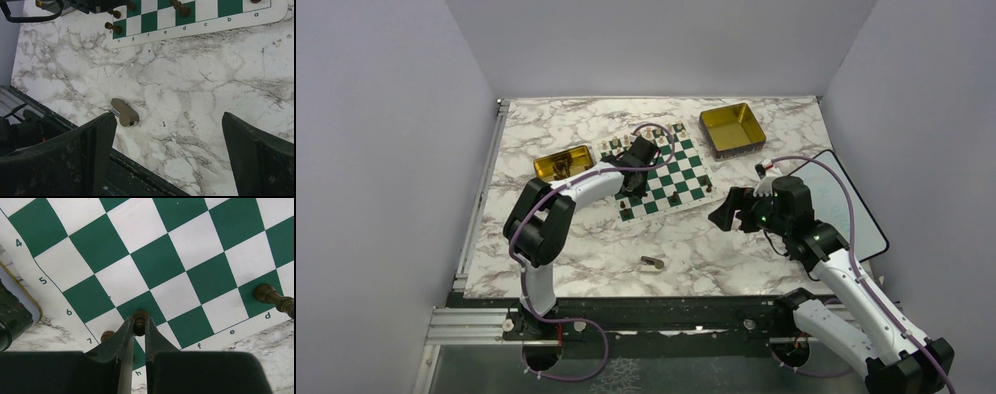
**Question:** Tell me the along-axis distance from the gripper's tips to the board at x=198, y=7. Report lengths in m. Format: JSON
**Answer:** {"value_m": 0.222}

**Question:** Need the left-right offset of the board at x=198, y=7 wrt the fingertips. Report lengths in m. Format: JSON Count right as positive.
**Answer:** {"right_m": 0.044}

